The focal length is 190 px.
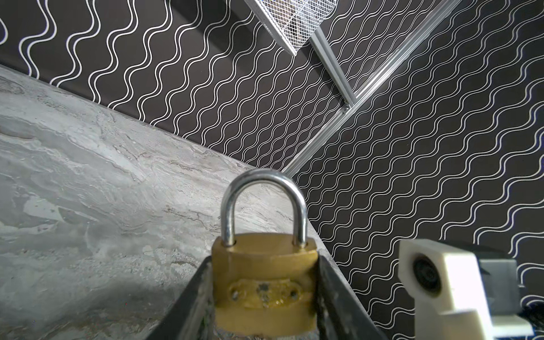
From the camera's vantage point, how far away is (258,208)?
49.6cm

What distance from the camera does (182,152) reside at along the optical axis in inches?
17.08

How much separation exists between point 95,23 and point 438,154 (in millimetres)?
841

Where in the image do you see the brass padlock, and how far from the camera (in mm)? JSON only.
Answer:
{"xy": [265, 282], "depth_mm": 76}

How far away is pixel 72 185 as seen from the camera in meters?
0.230

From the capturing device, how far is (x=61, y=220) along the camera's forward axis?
0.657 feet

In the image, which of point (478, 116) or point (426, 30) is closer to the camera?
point (478, 116)

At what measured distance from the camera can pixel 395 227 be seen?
0.567 metres

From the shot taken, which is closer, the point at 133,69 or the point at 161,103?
the point at 133,69

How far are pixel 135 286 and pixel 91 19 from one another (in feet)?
1.283

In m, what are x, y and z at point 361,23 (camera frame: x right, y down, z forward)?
(0.280, -0.375, 0.562)

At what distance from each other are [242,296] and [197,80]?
46.4 centimetres

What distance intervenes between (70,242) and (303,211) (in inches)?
9.82

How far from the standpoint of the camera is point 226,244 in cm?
8.3

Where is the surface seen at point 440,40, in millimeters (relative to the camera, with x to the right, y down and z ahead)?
(578, -367, 631)

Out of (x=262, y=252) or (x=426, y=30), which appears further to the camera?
(x=426, y=30)

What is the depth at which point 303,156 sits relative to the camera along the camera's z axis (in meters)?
0.828

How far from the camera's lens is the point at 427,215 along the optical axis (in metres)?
0.527
